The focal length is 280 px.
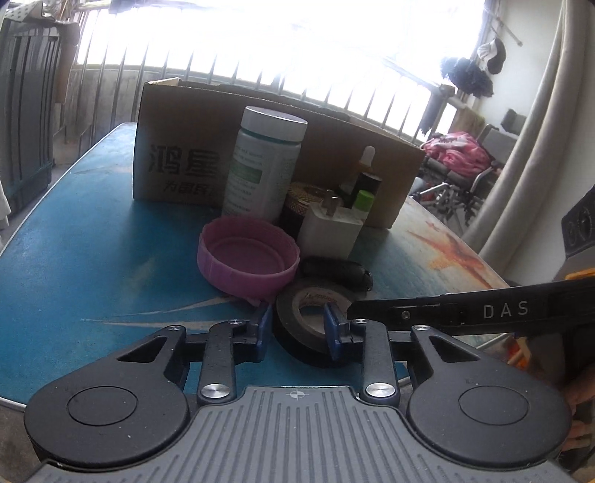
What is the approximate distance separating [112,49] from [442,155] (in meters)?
2.02

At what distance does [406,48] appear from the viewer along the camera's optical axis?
4.763 feet

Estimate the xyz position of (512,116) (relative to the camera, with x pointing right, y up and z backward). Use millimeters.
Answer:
(1404, 854, -1286)

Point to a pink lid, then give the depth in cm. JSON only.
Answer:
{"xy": [249, 256], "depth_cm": 20.4}

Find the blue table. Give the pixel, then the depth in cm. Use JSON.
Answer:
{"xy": [93, 242], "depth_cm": 16.6}

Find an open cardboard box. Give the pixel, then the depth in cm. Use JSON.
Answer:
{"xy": [179, 149], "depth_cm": 21.3}

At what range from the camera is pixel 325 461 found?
0.140 feet

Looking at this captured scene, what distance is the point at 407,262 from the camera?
11.28 inches

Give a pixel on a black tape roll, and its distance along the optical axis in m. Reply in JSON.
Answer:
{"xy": [298, 353], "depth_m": 0.146}

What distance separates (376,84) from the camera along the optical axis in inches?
61.55

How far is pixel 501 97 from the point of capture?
1423 mm

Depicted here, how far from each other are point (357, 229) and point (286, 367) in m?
0.12

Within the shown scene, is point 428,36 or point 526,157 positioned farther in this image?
point 428,36

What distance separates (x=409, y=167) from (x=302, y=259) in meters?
0.17

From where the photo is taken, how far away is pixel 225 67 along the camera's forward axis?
1.36 m

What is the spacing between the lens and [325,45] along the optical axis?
1.38m

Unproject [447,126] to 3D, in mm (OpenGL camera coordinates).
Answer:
(1117, 905, -1765)

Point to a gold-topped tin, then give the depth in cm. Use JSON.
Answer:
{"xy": [303, 193], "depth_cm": 23.4}

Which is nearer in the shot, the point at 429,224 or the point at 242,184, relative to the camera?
the point at 242,184

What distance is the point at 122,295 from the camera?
14.1cm

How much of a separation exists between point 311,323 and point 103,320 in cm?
12.4

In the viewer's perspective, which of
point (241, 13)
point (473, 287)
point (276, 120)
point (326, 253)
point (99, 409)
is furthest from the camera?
point (241, 13)

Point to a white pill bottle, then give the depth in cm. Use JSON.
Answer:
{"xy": [264, 164], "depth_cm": 19.4}
